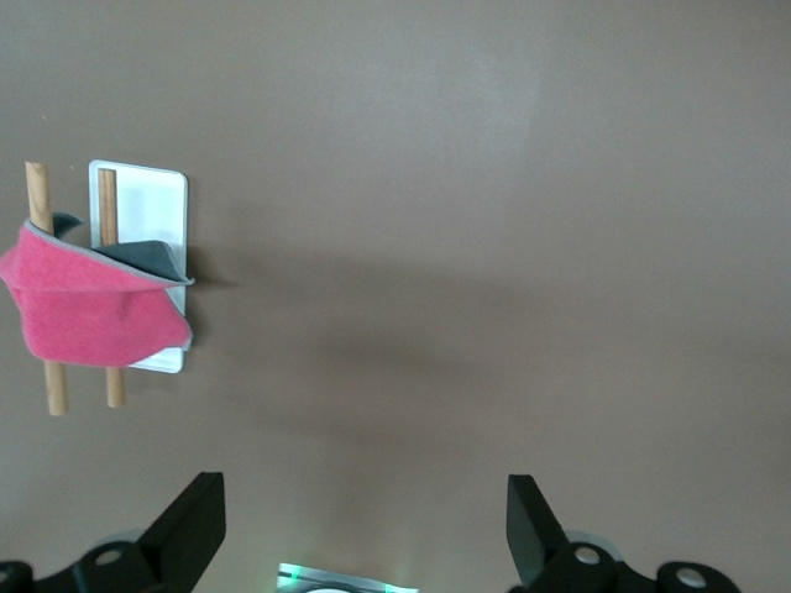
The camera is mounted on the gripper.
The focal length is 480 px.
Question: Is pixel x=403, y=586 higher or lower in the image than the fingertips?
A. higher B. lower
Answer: B.

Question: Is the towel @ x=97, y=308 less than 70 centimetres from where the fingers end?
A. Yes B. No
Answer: A.

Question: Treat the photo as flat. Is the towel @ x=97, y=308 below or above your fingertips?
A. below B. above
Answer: B.

